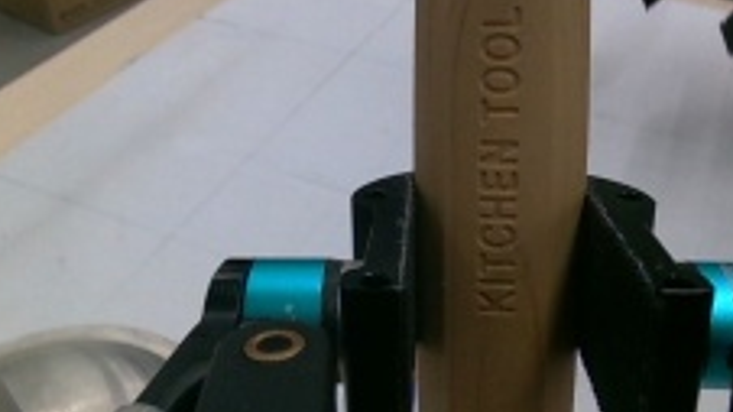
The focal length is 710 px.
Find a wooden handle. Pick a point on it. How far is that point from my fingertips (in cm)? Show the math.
Where the fingertips would meet: pixel (488, 248), depth ≈ 11.4 cm
Wooden handle: pixel (501, 43), depth ≈ 8.2 cm
Ahead = object depth − fingertip depth = 8.2 − 11.4 = -3.2 cm
Right of the fingertips ≈ -0.1 cm
Down from the fingertips ≈ -2.6 cm
Total distance = √(ahead² + right² + down²) = √((-3.2)² + (-0.1)² + (-2.6)²) = 4.1 cm
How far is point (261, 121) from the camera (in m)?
0.438
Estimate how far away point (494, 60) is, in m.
0.082
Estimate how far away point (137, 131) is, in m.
0.425
